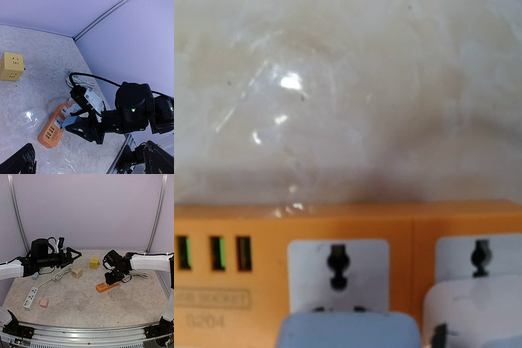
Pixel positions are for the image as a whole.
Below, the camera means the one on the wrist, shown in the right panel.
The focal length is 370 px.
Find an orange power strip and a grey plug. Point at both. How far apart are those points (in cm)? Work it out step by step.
Orange power strip: pixel (415, 221), depth ≈ 12.1 cm
Grey plug: pixel (346, 333), depth ≈ 9.7 cm
Offset across the image ≈ 3.6 cm
Depth offset = 12.1 − 9.7 = 2.4 cm
Straight-line distance = √(offset across the image² + depth offset²) = √(3.6² + 2.4²) = 4.3 cm
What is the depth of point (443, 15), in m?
0.148
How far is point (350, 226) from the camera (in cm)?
12.1
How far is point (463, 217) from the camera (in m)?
0.122
